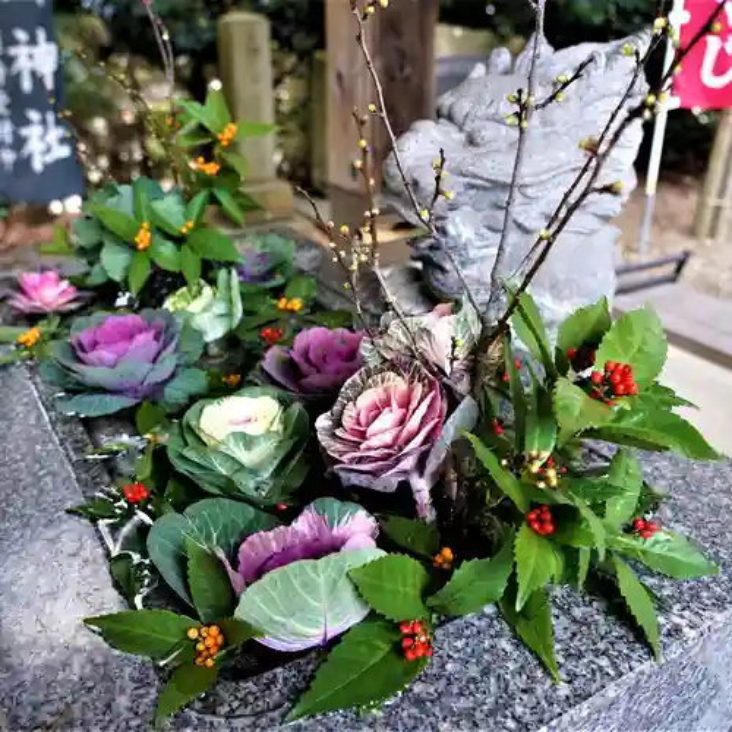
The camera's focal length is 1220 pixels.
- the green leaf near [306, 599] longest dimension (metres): 0.11
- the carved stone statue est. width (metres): 0.28
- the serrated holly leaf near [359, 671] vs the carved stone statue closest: serrated holly leaf
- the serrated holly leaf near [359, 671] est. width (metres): 0.05
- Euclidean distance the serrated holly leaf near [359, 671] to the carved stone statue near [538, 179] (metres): 0.50
